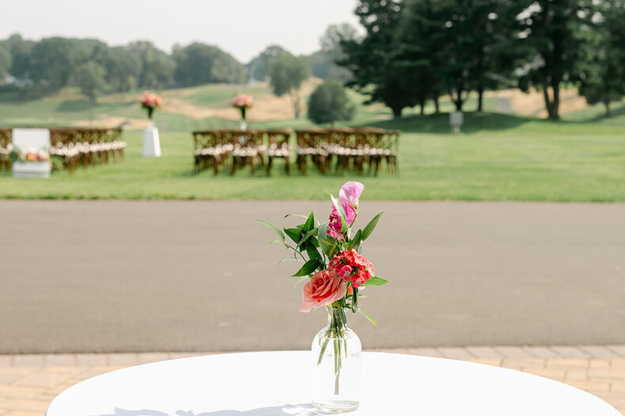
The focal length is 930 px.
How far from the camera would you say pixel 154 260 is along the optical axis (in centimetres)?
926

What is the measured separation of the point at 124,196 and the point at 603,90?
6034cm

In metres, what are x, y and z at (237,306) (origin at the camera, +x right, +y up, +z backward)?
(-0.57, -0.75, -7.07)

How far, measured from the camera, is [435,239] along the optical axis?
1105 centimetres

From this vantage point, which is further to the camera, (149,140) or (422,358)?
(149,140)

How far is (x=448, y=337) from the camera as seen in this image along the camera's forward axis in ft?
20.3

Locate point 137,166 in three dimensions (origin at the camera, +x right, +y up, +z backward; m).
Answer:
(-4.62, 1.10, -24.37)

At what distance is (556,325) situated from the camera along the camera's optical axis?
21.7 ft

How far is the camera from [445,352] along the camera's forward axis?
577cm

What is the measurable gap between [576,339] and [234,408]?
169 inches

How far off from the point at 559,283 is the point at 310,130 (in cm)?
1346

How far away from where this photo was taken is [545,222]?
512 inches

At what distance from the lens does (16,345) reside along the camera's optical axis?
5737mm

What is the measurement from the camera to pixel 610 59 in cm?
5862

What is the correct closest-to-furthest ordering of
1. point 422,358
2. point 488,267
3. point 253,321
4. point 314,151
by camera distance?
point 422,358, point 253,321, point 488,267, point 314,151

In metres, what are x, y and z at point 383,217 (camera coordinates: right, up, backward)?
(1.01, -0.14, -13.47)

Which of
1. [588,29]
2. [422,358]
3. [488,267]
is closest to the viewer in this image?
[422,358]

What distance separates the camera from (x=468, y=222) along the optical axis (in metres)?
12.8

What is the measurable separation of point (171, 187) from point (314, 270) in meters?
15.8

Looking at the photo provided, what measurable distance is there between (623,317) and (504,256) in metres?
2.93

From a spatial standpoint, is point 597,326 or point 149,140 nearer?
point 597,326

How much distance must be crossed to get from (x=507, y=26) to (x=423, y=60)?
6.24m
